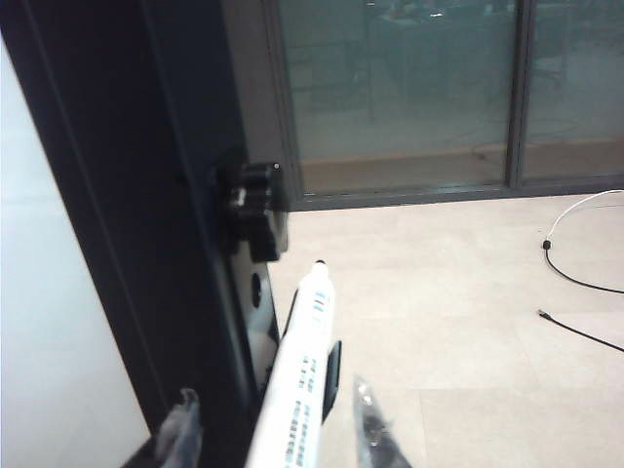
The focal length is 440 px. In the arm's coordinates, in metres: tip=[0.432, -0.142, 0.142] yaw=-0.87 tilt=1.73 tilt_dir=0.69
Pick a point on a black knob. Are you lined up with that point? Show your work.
Black knob: pixel (249, 190)
Going straight down, the gripper lands at: (279, 422)
Gap right in the image ≈ 0.000 m
Gap up in the image ≈ 0.009 m
Image right, in the arm's axes = (cos(yaw), sin(yaw)) = (cos(-0.87), sin(-0.87)) = (0.645, -0.764)
Image up, in the arm's axes = (-sin(yaw), cos(yaw)) = (0.764, 0.645)
Move = gap right · image right + gap up · image up = 0.000 · (0.645, -0.764) + 0.009 · (0.764, 0.645) = (0.007, 0.006) m
New position = tip + move = (0.432, -0.142) + (0.007, 0.006) = (0.439, -0.136) m
Length of the move = √(0.007² + 0.006²) = 0.009 m
Lined up (within 0.02 m)? 0.009 < 0.02, so yes
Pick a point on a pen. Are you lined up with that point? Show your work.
Pen: pixel (297, 380)
Going straight down, the gripper lands at: (279, 422)
Gap right in the image ≈ 0.003 m
Gap up in the image ≈ 0.014 m
Image right, in the arm's axes = (cos(yaw), sin(yaw)) = (cos(-0.87), sin(-0.87)) = (0.645, -0.764)
Image up, in the arm's axes = (-sin(yaw), cos(yaw)) = (0.764, 0.645)
Move = gap right · image right + gap up · image up = 0.003 · (0.645, -0.764) + 0.014 · (0.764, 0.645) = (0.013, 0.007) m
New position = tip + move = (0.432, -0.142) + (0.013, 0.007) = (0.445, -0.135) m
Length of the move = √(0.013² + 0.007²) = 0.015 m
Lined up (within 0.02 m)? 0.015 < 0.02, so yes
